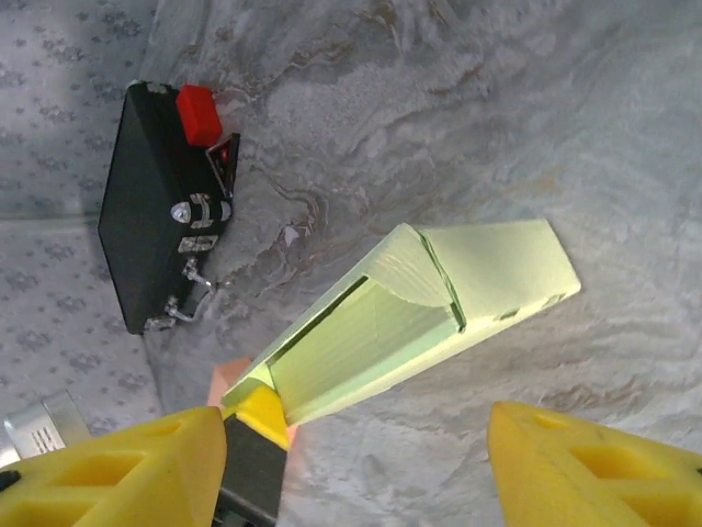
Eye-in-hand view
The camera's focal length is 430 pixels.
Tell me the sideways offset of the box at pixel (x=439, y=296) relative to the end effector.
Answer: right by 3 centimeters
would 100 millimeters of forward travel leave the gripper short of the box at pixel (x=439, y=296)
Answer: no
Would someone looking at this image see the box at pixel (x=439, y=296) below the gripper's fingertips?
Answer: no
